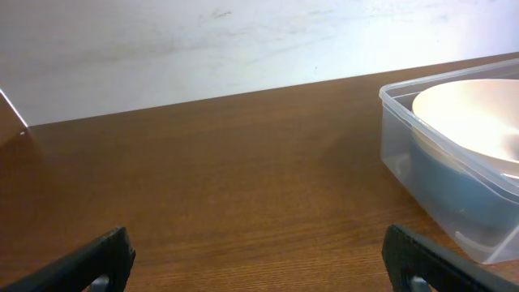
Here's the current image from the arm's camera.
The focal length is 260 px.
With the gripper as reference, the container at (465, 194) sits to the right.
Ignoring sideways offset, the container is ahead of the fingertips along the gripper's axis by 4.1 inches.
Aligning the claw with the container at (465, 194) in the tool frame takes 6.7 inches to the right and 2.3 inches down.
